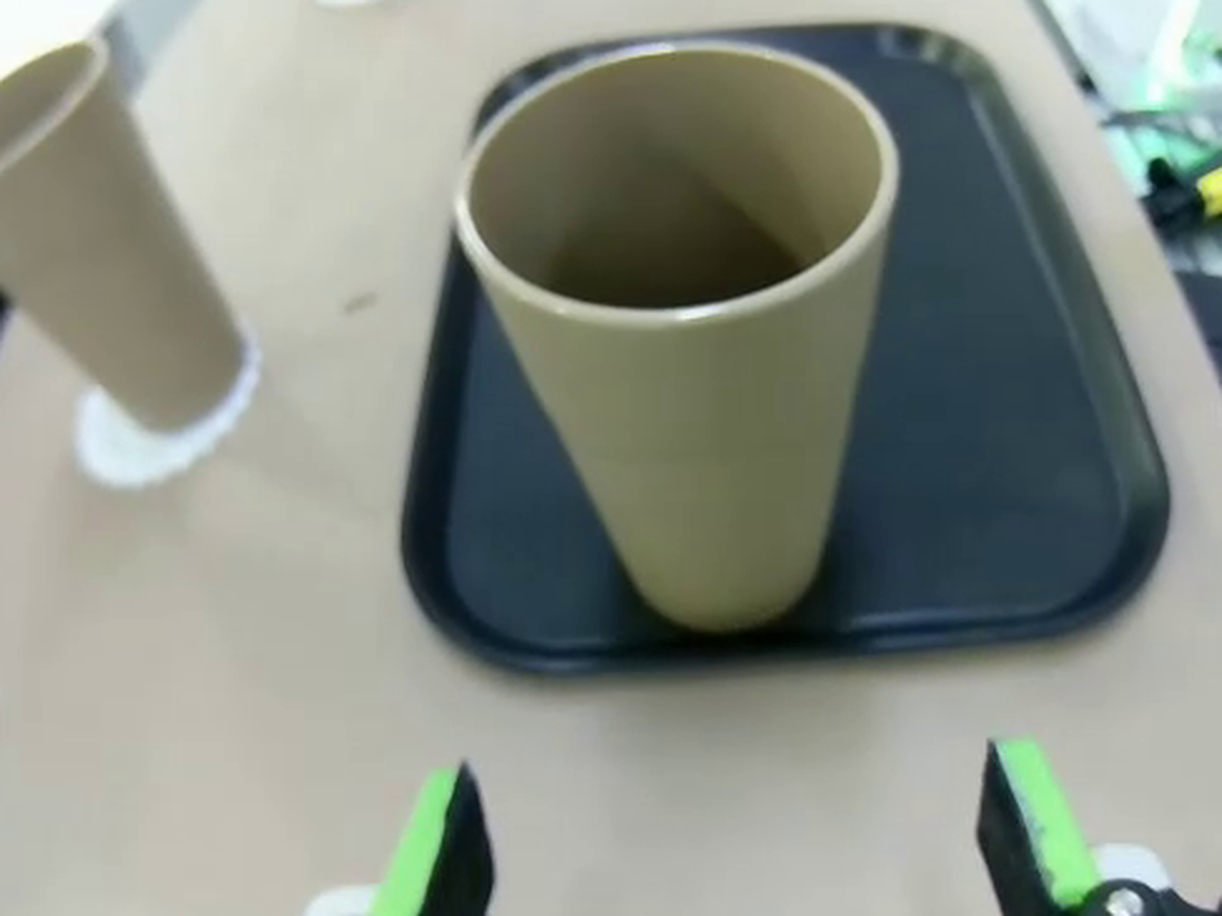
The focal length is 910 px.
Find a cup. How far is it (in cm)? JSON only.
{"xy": [681, 324], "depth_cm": 14.4}
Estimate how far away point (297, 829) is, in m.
0.264
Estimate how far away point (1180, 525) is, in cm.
28.2
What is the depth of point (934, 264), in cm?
35.5
